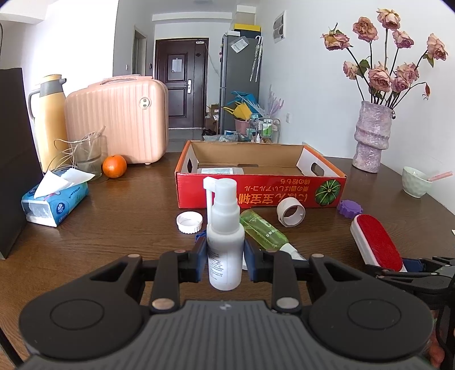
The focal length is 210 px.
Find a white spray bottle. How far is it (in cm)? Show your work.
Pixel: (225, 229)
Opposite edges: (206, 234), (244, 232)
Span in the image = √((244 − 206)² + (234 − 232)²) = 38 px
Physical span ≈ 2.4 cm
Distance = focal length × physical span / span in the image = 210 × 2.4 / 38 = 13.3 cm
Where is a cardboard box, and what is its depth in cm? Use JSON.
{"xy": [297, 165], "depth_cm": 59.4}
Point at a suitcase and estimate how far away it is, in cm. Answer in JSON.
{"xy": [130, 104], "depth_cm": 47.4}
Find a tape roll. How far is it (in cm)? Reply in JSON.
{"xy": [289, 221], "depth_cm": 35.0}
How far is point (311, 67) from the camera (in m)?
1.350
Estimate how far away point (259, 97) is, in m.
2.864
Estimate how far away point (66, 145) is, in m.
0.495
